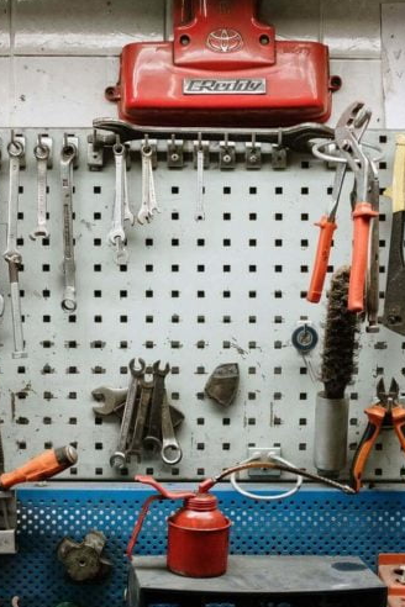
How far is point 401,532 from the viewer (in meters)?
2.38

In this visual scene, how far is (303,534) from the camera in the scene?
2.38m

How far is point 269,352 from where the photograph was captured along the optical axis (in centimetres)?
249

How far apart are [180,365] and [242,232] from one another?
1.15 ft

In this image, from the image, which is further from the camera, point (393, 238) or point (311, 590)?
point (393, 238)

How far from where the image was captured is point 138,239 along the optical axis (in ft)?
8.20

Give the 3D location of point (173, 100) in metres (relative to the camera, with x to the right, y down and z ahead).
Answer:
(-0.07, -0.46, 2.43)

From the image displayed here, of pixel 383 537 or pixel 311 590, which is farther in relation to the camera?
pixel 383 537

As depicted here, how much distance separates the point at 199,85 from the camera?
2429 mm

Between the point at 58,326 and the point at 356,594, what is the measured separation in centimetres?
95

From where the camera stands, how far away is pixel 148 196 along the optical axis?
8.03 ft

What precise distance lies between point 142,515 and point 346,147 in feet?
3.05

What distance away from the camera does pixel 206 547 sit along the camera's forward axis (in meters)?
2.10

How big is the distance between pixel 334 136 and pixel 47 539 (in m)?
1.14

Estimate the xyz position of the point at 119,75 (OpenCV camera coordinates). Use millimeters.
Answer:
(-196, -538, 2523)

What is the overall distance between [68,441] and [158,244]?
517 mm

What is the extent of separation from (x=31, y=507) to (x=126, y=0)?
1.22 meters

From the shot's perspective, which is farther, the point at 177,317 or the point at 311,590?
the point at 177,317

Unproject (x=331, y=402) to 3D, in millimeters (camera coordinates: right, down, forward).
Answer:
(297, 228, 2361)

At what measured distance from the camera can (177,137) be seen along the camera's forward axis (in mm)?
2471

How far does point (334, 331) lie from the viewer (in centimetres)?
236
